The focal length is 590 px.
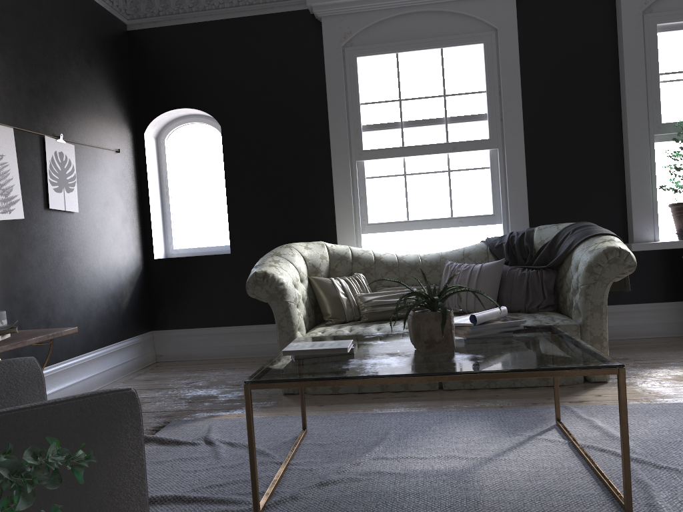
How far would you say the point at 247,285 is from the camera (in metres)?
4.40

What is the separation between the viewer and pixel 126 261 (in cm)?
579

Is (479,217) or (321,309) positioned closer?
(321,309)

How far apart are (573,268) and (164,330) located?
408 centimetres

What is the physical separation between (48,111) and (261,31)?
2.29 meters

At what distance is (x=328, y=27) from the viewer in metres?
5.75

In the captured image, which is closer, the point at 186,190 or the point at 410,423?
the point at 410,423

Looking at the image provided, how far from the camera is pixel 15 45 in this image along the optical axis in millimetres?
4334

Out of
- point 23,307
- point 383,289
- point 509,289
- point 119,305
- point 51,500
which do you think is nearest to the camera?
point 51,500

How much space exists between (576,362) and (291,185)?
417 centimetres

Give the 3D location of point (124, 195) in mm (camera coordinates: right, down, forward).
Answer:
(-2143, -712, 5836)

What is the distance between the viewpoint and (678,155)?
217 inches

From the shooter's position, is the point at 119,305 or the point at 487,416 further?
the point at 119,305

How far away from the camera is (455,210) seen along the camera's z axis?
579 cm

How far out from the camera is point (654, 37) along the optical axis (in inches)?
214

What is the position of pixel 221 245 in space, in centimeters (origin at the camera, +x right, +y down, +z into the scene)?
(-131, -24, 646)

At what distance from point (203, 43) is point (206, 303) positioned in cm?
267

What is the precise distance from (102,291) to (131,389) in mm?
4345

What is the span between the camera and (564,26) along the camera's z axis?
562 cm

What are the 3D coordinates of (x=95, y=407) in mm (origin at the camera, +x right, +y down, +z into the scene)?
(-516, 293, 1240)

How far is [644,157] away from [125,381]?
516cm

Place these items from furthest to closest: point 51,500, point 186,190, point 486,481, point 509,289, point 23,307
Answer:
point 186,190
point 509,289
point 23,307
point 486,481
point 51,500

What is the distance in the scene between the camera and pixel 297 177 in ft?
19.6
